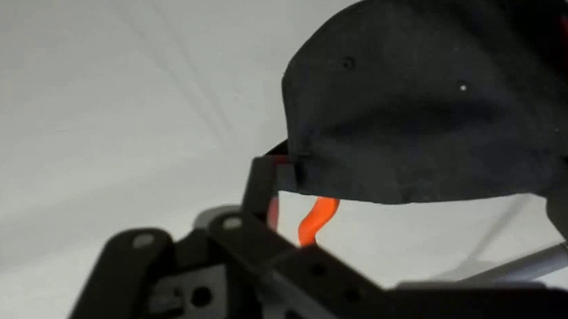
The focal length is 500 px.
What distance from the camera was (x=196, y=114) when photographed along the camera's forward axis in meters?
0.84

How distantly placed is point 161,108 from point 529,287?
0.80 metres

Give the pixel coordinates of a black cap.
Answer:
[422, 89]

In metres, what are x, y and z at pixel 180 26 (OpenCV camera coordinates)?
(-0.184, -0.238, 0.899)

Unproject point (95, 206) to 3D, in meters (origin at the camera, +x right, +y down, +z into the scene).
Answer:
(-0.287, 0.070, 0.797)

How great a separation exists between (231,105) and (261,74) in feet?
0.25

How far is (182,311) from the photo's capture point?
0.389 feet

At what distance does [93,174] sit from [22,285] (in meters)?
0.18

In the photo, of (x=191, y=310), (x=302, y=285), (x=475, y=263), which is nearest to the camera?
(x=302, y=285)

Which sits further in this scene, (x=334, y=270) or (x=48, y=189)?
(x=48, y=189)

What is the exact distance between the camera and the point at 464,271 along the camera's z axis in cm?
72.6

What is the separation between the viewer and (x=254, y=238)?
0.366 feet

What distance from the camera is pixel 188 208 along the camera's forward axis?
789 millimetres

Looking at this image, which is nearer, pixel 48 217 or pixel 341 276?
pixel 341 276

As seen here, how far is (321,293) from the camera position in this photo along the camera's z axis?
0.284ft

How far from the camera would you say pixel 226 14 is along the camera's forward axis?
0.90 metres

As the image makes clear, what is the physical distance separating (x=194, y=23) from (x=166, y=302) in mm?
843

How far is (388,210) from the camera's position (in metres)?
0.77
